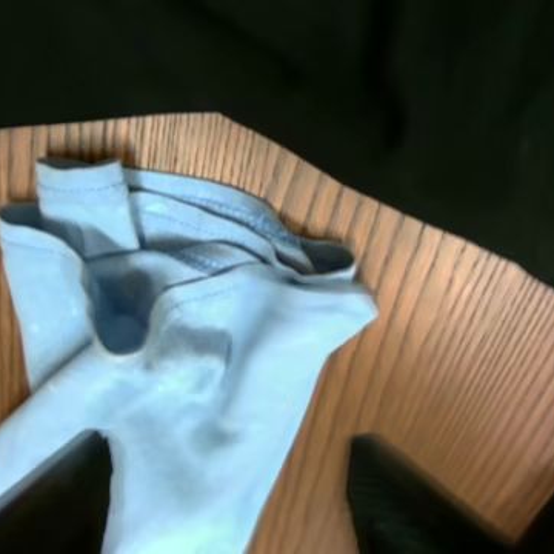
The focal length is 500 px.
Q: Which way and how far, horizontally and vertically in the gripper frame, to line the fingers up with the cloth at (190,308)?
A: left: 1.7 cm, then down: 3.2 cm
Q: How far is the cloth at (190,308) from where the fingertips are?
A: 12.5 cm
